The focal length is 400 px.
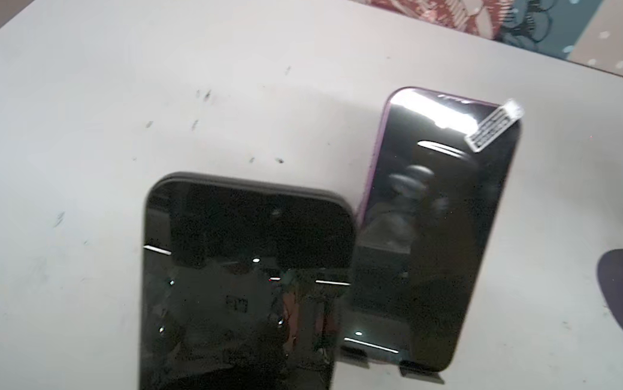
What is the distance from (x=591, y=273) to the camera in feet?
1.11

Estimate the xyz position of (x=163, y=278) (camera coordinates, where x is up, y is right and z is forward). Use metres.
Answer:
(-0.026, -0.050, 0.133)

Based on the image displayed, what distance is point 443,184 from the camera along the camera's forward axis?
224 mm

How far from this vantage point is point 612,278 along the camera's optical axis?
0.34 m

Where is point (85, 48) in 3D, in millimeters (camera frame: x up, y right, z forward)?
(140, -231, 388)

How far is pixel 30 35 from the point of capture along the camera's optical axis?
0.39 metres

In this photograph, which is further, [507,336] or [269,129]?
[269,129]

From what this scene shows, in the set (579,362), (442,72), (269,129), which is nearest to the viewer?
(579,362)

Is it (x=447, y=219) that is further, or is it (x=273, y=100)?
(x=273, y=100)

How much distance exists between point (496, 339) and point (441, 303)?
8.9cm

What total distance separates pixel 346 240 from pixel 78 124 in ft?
1.00

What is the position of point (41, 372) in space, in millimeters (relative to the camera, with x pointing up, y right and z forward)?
(-102, -166, 235)

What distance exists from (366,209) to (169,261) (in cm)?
12.2

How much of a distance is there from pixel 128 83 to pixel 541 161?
1.302 ft

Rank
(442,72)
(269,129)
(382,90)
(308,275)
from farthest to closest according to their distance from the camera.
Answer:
1. (442,72)
2. (382,90)
3. (269,129)
4. (308,275)

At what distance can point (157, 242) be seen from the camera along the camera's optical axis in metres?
0.13

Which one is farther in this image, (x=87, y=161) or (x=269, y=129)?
(x=269, y=129)

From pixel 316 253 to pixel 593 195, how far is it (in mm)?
352

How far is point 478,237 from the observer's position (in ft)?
0.76

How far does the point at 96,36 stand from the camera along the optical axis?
400mm

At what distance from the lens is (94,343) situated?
0.25 m

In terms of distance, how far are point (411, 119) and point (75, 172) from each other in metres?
0.26

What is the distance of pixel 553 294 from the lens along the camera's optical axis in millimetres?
324
